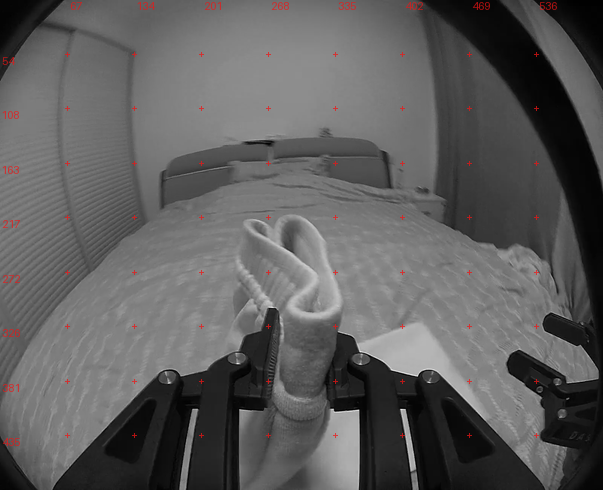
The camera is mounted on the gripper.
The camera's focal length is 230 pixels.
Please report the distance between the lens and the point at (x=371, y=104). Around 1.56 meters
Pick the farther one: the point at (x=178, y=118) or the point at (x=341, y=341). The point at (x=178, y=118)
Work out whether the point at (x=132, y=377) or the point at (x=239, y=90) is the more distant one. The point at (x=239, y=90)
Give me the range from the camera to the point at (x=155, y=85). Around 1.32 meters
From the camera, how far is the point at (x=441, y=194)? Around 1.68 meters
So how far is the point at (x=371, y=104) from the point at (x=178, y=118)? Around 1.65 meters
